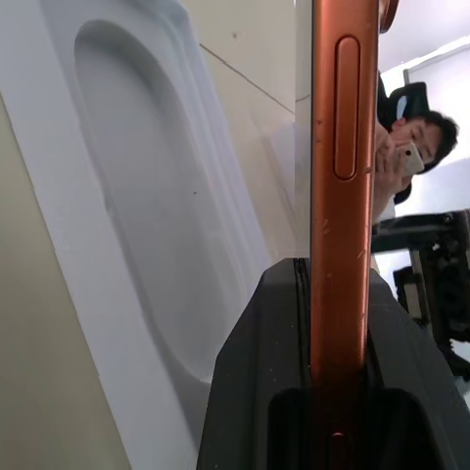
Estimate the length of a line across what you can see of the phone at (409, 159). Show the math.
Actual span ≈ 7.7 cm
Edge pixels: (404, 145), (415, 173)
Span in pixels = √((415 − 404)² + (173 − 145)²) = 30 px
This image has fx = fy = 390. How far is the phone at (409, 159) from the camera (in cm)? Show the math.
Depth = focal length × actual span ÷ span in pixels = 390 × 7.7 ÷ 30 = 100.1 cm
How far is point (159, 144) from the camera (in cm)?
16.5
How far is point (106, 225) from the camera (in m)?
0.117
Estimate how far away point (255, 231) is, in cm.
22.8
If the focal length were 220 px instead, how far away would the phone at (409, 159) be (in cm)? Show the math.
Depth = focal length × actual span ÷ span in pixels = 220 × 7.7 ÷ 30 = 56.5 cm
